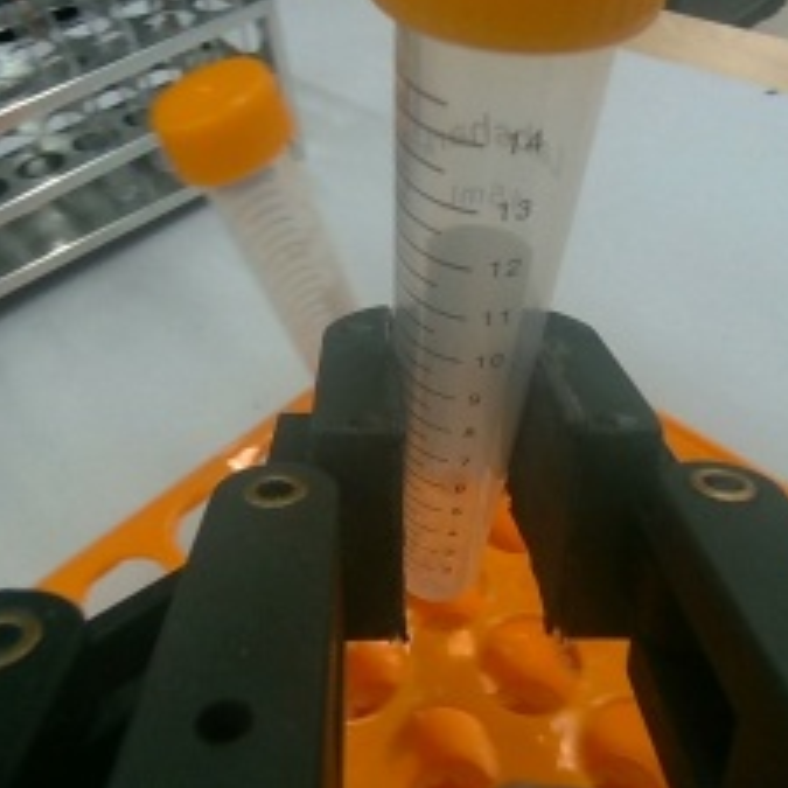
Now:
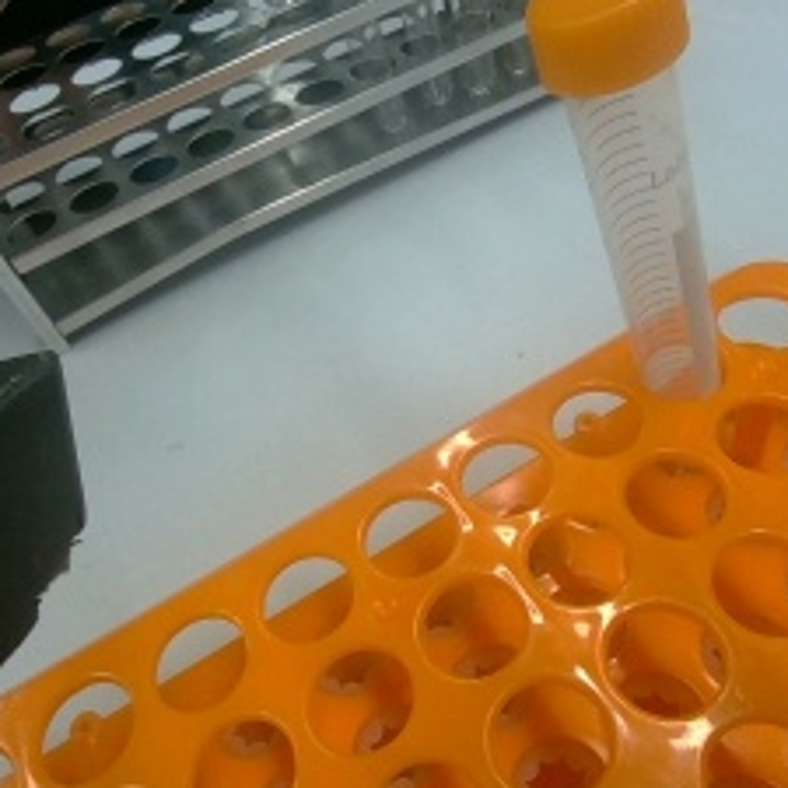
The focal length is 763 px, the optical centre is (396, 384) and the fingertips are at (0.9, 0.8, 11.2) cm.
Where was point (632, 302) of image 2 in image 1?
[309, 354]
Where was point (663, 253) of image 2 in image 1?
[325, 311]
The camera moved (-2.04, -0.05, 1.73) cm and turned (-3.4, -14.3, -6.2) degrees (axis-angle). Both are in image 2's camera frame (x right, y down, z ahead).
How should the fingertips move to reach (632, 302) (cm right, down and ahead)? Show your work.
Match in image 1: (309, 354)
Lens distortion: small
Without the rotation = (309, 354) rotated by (3.4, 14.3, 6.2) degrees = (506, 309)
Shift in x = 506 - 632 = -126 px
Pixels from centre = 506 - 396 = 110 px
Depth = (focal length * move right - pixels from centre * move ahead) / shift = (763 * (-2.04) - 110 * 1.73) / (-126) = (-1556.52 - 190.3) / (-126) = -1746.82 / (-126) = 13.9 cm
Right of the camera = (x - centre x) * depth / focal length = (632 - 396) * 13.9 / 763 = 4.3 cm
Down from the camera = (y - centre y) * depth / focal length = (302 - 384) * 13.9 / 763 = -1.5 cm
From the fingertips = (right, down, depth) - fingertips = (4.3, -1.5, 13.9) - (0.9, 0.8, 11.2) = (3.4, -2.3, 2.7) cm
If I closed now, would that point be between the fingertips? no
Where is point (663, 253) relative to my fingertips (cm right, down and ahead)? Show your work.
Match in image 1: (325, 311)
Lens distortion: small
Without the rotation = (325, 311) rotated by (3.4, 14.3, 6.2) degrees = (528, 267)
Shift in x = 528 - 663 = -135 px
Pixels from centre = 528 - 396 = 132 px
Depth = (focal length * move right - pixels from centre * move ahead) / shift = (763 * (-2.04) - 132 * 1.73) / (-135) = (-1556.52 - 228.36) / (-135) = -1784.88 / (-135) = 13.2 cm
Right of the camera = (x - centre x) * depth / focal length = (663 - 396) * 13.2 / 763 = 4.6 cm
Down from the camera = (y - centre y) * depth / focal length = (253 - 384) * 13.2 / 763 = -2.3 cm
From the fingertips = (right, down, depth) - fingertips = (4.6, -2.3, 13.2) - (0.9, 0.8, 11.2) = (3.7, -3.1, 2.0) cm
If I closed now, would that point be between the fingertips? no
